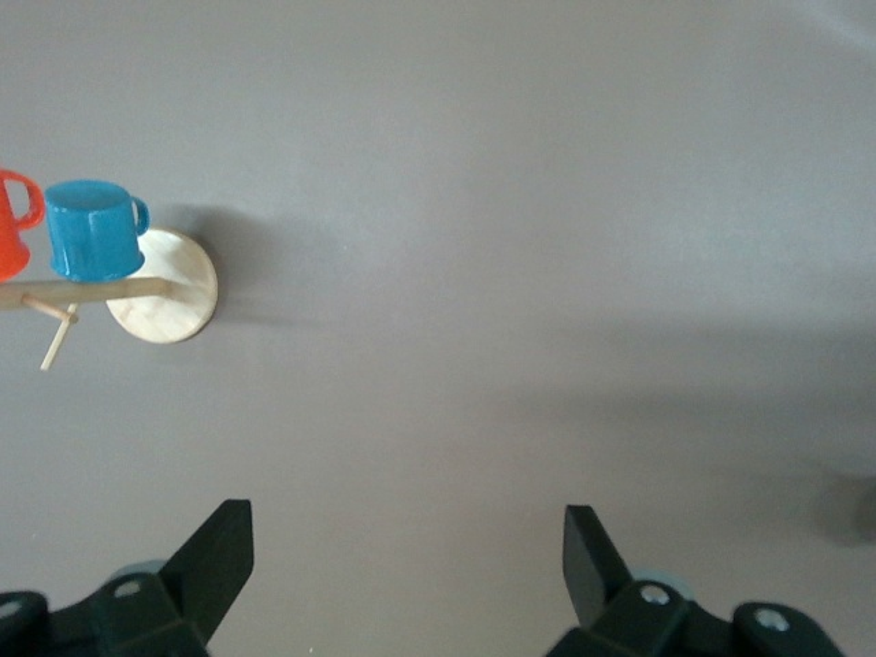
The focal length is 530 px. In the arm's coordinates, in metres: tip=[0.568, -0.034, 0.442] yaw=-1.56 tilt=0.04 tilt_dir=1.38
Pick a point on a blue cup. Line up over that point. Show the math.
Blue cup: at (96, 219)
Spot straight below the gripper: (448, 357)
Error right in the picture: about -0.289 m
Error up in the picture: about 0.141 m
Picture right, in the arm's axes = (cos(yaw), sin(yaw)) = (cos(-1.56), sin(-1.56)) = (0.011, -1.000)
Picture up, in the arm's axes = (-sin(yaw), cos(yaw)) = (1.000, 0.011)
Move = error right * picture right + error up * picture up = -0.289 * (0.011, -1.000) + 0.141 * (1.000, 0.011) = (0.138, 0.291) m
Goal = tip + move = (0.568, -0.034) + (0.138, 0.291) = (0.706, 0.257) m
Distance to move = sqrt(0.138^2 + 0.291^2) = 0.322 m
Already lined up (within 0.02 m)? 0.322 >= 0.02, so no
